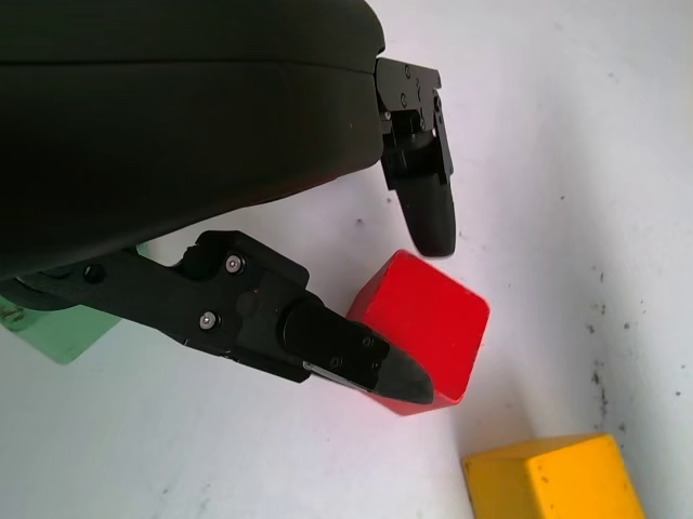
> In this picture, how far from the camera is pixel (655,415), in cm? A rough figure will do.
Around 22 centimeters
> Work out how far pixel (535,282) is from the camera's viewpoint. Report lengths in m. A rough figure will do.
Around 0.23 meters
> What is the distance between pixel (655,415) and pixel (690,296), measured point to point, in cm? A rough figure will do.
Around 8 centimeters
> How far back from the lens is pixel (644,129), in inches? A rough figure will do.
Around 12 inches
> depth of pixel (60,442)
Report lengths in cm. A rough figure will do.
Around 15 centimeters
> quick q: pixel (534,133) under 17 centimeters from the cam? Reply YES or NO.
NO
